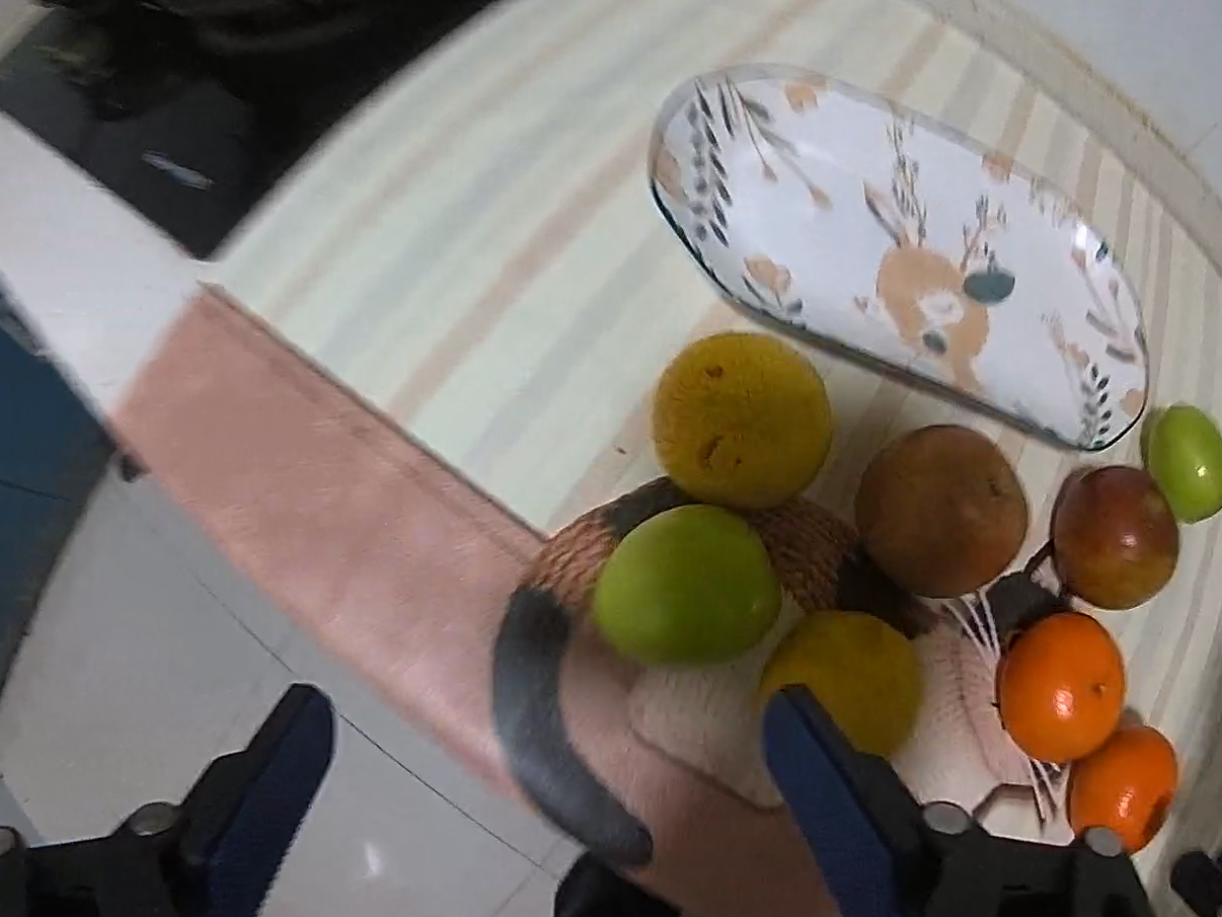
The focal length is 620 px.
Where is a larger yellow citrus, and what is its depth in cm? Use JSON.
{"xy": [742, 421], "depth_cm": 17.9}
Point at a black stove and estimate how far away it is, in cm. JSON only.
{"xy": [299, 33], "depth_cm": 28.6}
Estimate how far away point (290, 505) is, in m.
0.244
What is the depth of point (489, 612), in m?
0.232
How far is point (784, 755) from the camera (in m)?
0.101
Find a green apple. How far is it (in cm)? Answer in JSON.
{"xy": [689, 586], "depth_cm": 18.1}
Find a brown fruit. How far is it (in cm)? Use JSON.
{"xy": [942, 512], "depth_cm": 17.2}
